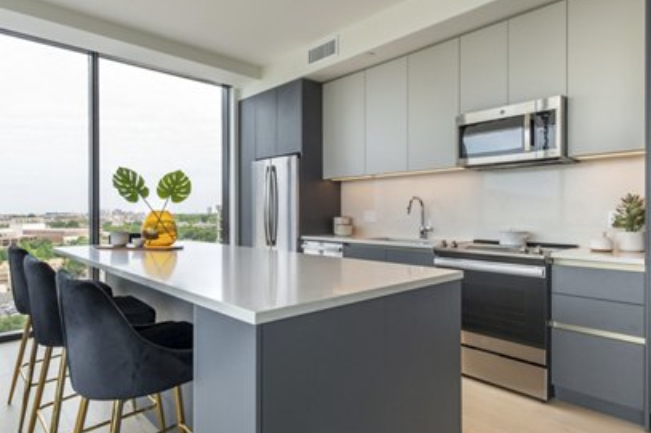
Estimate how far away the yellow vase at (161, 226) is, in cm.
283.0
